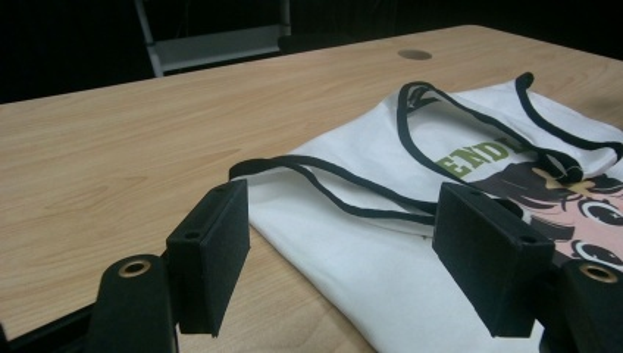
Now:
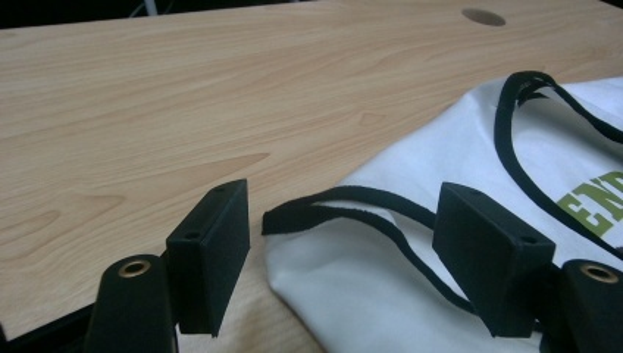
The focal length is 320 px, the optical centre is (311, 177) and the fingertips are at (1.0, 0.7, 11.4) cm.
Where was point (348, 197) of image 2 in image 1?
[284, 159]
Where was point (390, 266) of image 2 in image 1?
[312, 197]
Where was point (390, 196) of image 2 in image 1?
[309, 156]
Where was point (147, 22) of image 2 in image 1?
[159, 81]
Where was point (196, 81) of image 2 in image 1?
[192, 113]
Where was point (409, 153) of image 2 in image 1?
[331, 138]
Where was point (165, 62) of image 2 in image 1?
[171, 104]
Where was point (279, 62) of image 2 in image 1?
[252, 97]
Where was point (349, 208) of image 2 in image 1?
[285, 163]
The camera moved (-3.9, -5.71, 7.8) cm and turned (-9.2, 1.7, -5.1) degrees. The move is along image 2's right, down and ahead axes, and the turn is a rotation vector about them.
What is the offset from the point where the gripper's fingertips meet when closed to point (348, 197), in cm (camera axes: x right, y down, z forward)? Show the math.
Same point in image 1: (284, 159)
Lens distortion: small
Corrected for the turn = (284, 159) rotated by (9.2, -1.7, 5.1) degrees = (278, 104)
Parallax in y = 104 - 197 = -93 px
Pixels from centre = 104 - 177 = -73 px
Depth = (focal length * move down - pixels from centre * move ahead) / parallax = (320 * (-5.71) - (-73) * 7.8) / (-93) = (-1827.2 - (-569.4)) / (-93) = -1257.8 / (-93) = 13.5 cm
Right of the camera = (x - centre x) * depth / focal length = (348 - 311) * 13.5 / 320 = 1.6 cm
Down from the camera = (y - centre y) * depth / focal length = (197 - 177) * 13.5 / 320 = 0.8 cm
From the fingertips = (right, down, depth) - fingertips = (1.6, 0.8, 13.5) - (1.0, 0.7, 11.4) = (0.6, 0.1, 2.1) cm
Between the fingers? no
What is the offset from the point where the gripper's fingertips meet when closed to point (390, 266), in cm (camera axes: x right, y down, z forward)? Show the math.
Same point in image 1: (312, 197)
Lens distortion: small
Corrected for the turn = (312, 197) rotated by (9.2, -1.7, 5.1) degrees = (303, 145)
Parallax in y = 145 - 266 = -121 px
Pixels from centre = 145 - 177 = -32 px
Depth = (focal length * move down - pixels from centre * move ahead) / parallax = (320 * (-5.71) - (-32) * 7.8) / (-121) = (-1827.2 - (-249.6)) / (-121) = -1577.6 / (-121) = 13.0 cm
Right of the camera = (x - centre x) * depth / focal length = (390 - 311) * 13.0 / 320 = 3.2 cm
Down from the camera = (y - centre y) * depth / focal length = (266 - 177) * 13.0 / 320 = 3.6 cm
From the fingertips = (right, down, depth) - fingertips = (3.2, 3.6, 13.0) - (1.0, 0.7, 11.4) = (2.2, 2.9, 1.6) cm
Between the fingers? no
